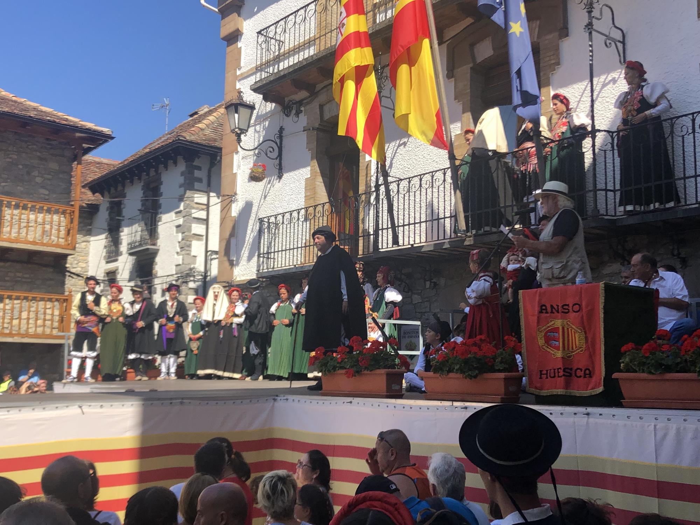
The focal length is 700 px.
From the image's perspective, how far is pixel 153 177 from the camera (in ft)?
70.1

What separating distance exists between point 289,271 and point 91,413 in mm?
7717

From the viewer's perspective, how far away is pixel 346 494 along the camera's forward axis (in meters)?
5.37

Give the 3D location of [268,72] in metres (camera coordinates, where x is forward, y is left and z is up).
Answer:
(14.85, 1.71, 4.03)

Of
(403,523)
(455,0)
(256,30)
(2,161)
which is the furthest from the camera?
(2,161)

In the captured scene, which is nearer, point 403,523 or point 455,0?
point 403,523

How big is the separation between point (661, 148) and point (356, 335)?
4117 millimetres

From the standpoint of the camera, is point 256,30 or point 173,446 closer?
point 173,446

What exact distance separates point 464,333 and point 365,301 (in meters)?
2.81

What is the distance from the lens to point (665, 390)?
400 centimetres

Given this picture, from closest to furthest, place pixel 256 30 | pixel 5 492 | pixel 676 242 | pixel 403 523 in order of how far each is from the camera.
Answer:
1. pixel 403 523
2. pixel 5 492
3. pixel 676 242
4. pixel 256 30

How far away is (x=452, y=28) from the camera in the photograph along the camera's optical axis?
11.3m

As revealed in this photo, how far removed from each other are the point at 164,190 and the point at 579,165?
1474cm

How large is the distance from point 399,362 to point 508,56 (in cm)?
632

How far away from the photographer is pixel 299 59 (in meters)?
14.1

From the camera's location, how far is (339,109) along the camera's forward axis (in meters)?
11.4

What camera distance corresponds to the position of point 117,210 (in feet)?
76.2

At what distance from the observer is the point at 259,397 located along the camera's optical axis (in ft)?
20.7

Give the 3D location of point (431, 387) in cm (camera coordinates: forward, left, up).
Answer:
(534, -62, -96)

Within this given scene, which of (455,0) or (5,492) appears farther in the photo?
(455,0)

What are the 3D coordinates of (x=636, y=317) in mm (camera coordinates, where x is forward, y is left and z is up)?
(4535, -1851, -356)

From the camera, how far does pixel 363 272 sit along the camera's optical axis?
1180 cm

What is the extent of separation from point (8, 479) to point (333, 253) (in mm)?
4660
